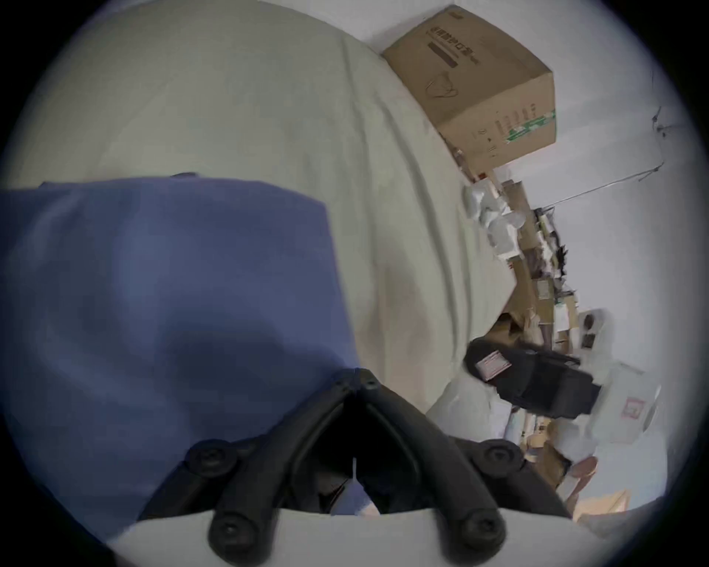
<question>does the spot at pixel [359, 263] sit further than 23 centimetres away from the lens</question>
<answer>nope</answer>
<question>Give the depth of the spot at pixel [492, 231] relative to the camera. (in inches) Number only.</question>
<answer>22.9</answer>
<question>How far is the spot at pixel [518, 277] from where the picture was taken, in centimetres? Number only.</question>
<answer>91.5</answer>
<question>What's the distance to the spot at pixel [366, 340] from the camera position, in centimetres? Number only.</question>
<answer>14.9</answer>
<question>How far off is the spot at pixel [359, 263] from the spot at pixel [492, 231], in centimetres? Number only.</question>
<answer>63.6</answer>
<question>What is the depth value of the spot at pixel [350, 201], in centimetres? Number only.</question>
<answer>16.4</answer>
